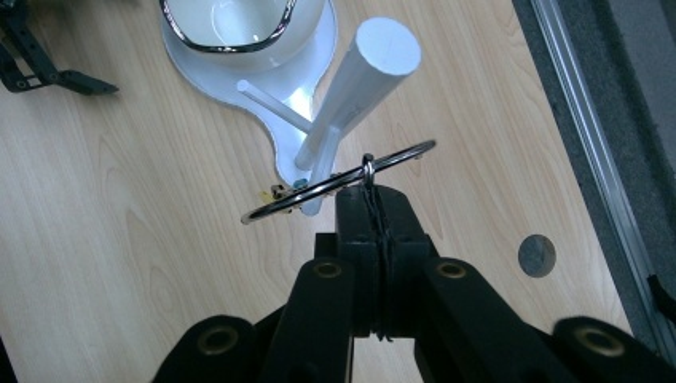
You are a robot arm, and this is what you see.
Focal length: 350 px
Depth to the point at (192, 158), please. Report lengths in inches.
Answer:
13.0 in.
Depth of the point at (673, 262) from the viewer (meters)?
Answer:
1.125 m.
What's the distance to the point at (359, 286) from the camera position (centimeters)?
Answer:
7.9 cm.
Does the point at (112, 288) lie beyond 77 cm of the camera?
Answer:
No.
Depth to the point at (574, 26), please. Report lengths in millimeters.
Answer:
1111 mm.
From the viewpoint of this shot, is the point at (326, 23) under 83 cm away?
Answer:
Yes.
